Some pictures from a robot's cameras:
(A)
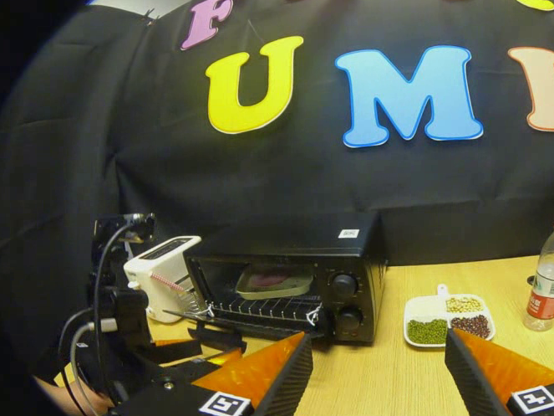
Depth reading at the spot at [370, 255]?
approx. 378mm
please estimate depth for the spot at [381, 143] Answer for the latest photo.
approx. 582mm
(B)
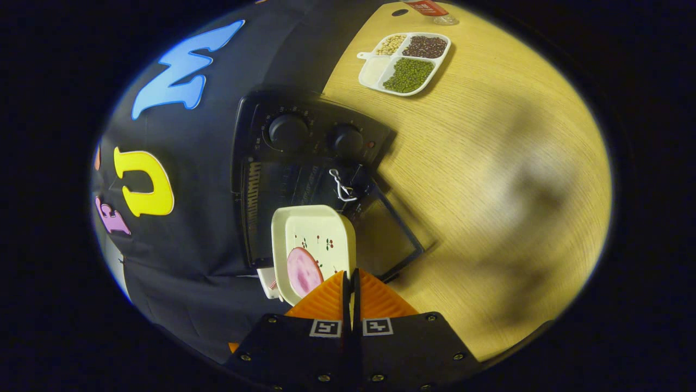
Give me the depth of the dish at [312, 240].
approx. 189mm
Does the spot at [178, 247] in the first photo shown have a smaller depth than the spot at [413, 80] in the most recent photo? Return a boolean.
false
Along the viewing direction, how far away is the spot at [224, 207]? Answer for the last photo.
approx. 516mm
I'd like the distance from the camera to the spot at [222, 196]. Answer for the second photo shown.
approx. 492mm
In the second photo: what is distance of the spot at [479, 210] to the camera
approx. 136mm
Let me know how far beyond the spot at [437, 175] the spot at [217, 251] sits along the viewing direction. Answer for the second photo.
approx. 395mm
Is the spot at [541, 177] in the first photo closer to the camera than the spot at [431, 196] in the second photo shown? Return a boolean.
false
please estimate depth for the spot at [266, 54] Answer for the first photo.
approx. 673mm
